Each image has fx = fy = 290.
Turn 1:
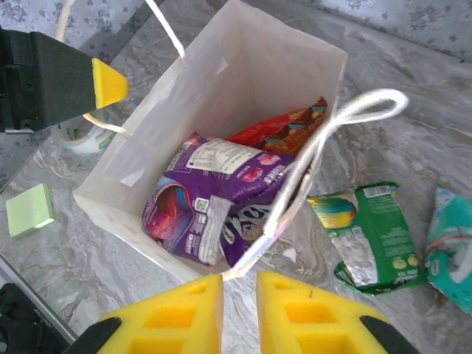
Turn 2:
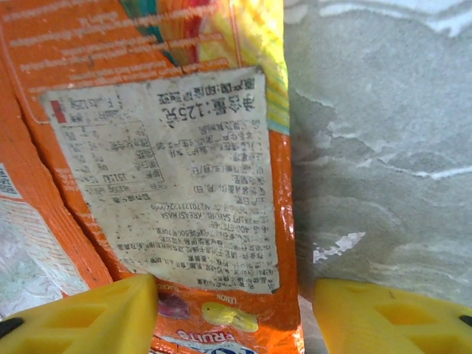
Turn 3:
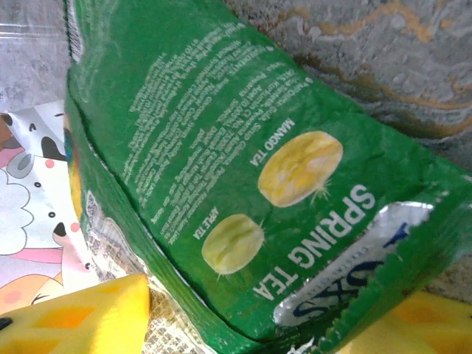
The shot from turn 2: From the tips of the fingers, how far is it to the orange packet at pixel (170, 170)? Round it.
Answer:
2 inches.
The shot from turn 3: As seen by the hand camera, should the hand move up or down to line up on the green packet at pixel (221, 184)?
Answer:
Up.
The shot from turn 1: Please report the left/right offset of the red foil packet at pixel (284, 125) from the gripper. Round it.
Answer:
Right 2 inches.
